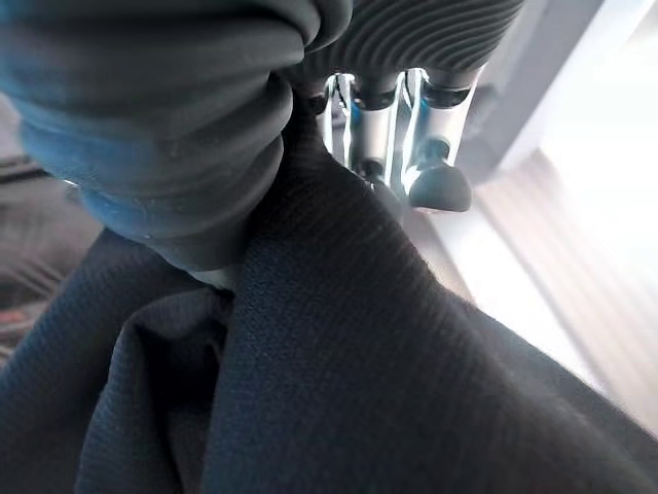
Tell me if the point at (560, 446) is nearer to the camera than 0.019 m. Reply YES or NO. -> NO
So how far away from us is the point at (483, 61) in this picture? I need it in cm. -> About 9.7 cm
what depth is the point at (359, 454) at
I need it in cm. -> About 4.4 cm
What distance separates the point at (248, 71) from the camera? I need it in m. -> About 0.050 m
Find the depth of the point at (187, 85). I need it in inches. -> About 1.8 in
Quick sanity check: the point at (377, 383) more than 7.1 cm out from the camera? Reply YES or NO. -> NO
